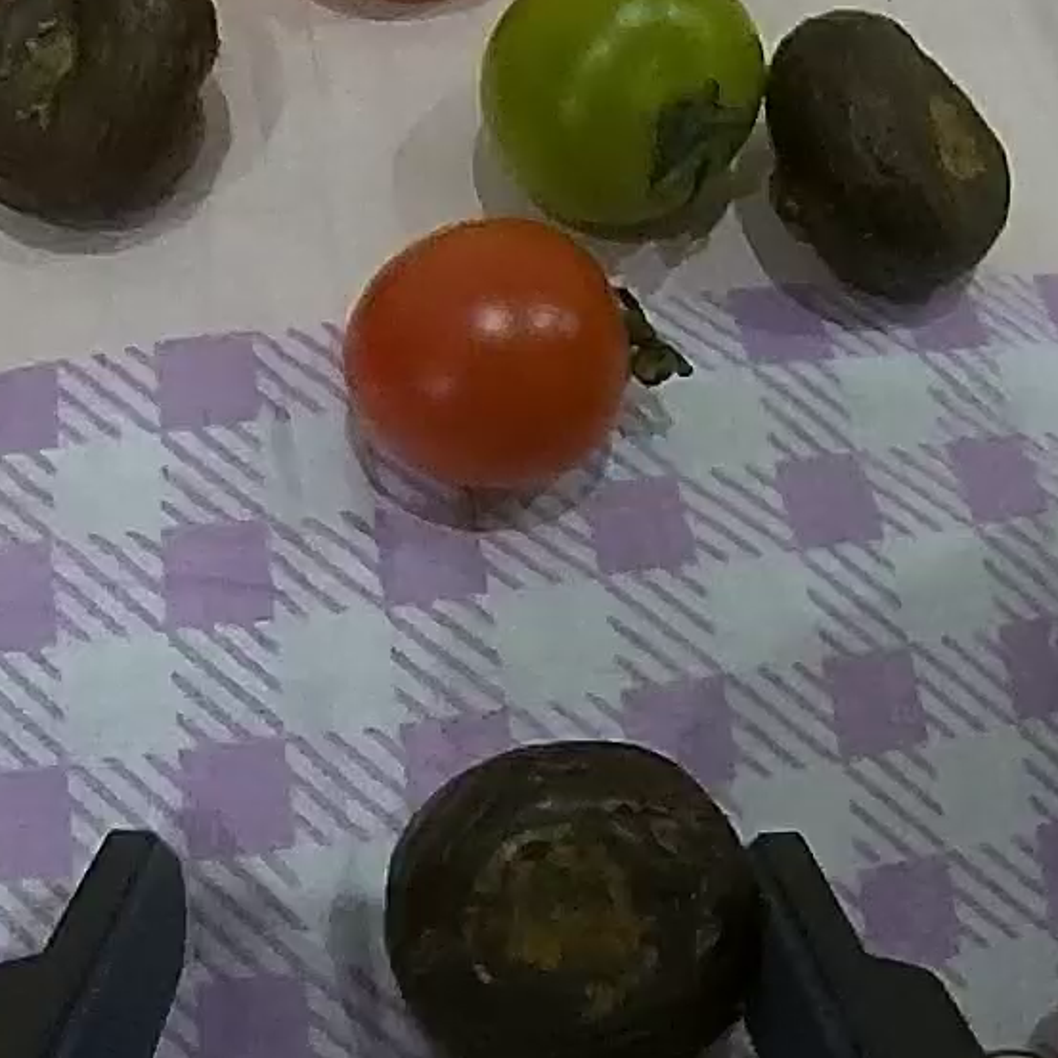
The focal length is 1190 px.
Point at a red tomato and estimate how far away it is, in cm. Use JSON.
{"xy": [483, 354], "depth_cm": 12.1}
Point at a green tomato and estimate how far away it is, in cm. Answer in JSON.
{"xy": [620, 87], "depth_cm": 13.0}
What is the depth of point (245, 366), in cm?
14.5
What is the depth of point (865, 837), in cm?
13.0
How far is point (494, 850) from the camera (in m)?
0.109
